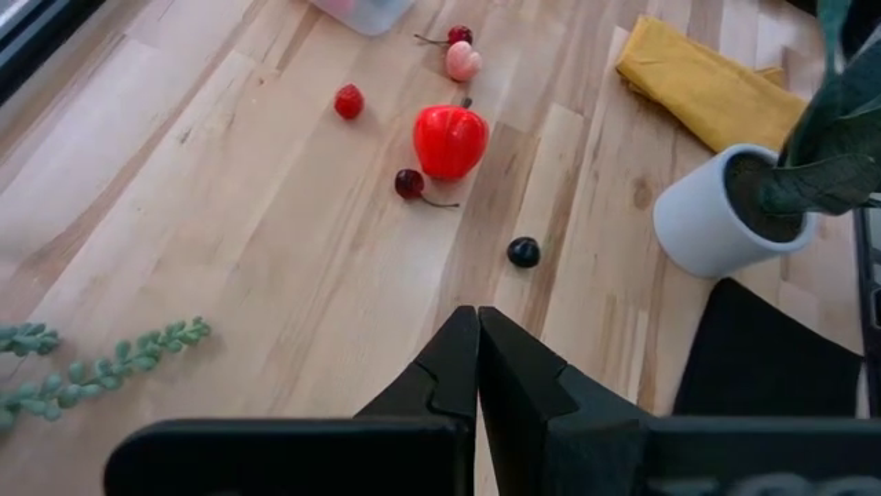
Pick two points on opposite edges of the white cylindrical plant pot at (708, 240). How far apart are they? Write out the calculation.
Real span ≈ 8.8 cm
Edges: (698, 168), (759, 261)
Apparent span = √((759 - 698)² + (261 - 168)²) = 111 px
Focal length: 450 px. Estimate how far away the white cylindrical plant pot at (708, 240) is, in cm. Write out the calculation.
Depth = focal length · real span / apparent span = 450 · 8.8 / 111 = 35.7 cm
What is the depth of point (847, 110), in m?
0.296
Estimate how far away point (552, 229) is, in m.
0.376
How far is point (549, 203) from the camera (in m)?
0.384
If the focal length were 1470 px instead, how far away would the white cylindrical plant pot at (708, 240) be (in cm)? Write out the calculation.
Depth = focal length · real span / apparent span = 1470 · 8.8 / 111 = 116.5 cm
